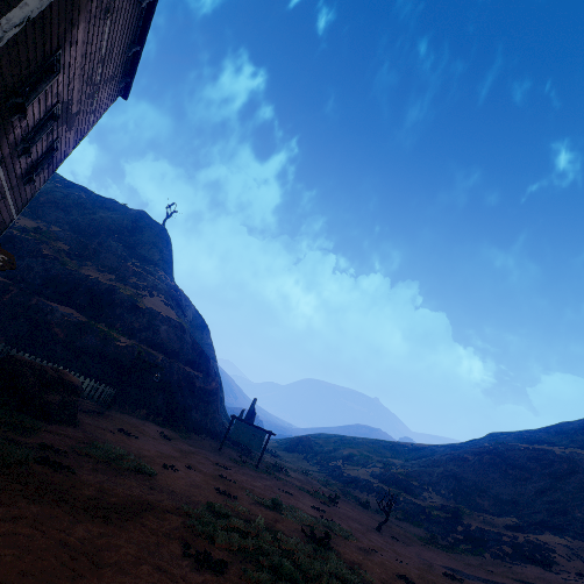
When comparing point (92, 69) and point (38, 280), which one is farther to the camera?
point (38, 280)

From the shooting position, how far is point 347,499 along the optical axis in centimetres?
2756

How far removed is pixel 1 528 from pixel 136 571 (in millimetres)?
1790

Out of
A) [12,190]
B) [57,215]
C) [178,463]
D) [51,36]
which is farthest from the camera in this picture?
[57,215]

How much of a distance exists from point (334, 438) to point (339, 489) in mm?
30090

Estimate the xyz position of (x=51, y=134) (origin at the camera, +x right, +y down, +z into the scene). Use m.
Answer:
(-6.50, -4.29, 10.30)

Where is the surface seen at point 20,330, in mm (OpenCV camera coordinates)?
(-13893, 1975, 19852)

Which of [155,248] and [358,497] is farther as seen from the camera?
[155,248]

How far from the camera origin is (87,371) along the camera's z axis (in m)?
20.5

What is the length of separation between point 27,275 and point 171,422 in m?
14.0

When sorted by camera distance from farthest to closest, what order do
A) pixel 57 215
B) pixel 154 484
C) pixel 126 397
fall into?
pixel 57 215
pixel 126 397
pixel 154 484

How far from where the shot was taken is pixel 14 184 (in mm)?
10145

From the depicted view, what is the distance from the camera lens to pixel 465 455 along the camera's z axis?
37499 mm

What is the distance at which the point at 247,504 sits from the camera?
11945 millimetres

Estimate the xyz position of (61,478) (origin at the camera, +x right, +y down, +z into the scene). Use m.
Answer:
(-4.25, 3.44, 7.19)

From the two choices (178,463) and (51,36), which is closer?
(51,36)

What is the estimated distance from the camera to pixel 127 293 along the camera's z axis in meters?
29.3

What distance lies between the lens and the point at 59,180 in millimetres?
48806

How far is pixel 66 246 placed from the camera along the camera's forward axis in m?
33.4

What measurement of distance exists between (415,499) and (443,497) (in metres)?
3.91

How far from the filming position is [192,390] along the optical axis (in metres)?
26.6

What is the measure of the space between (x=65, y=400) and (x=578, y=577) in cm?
2429

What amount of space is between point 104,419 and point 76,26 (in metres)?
14.2
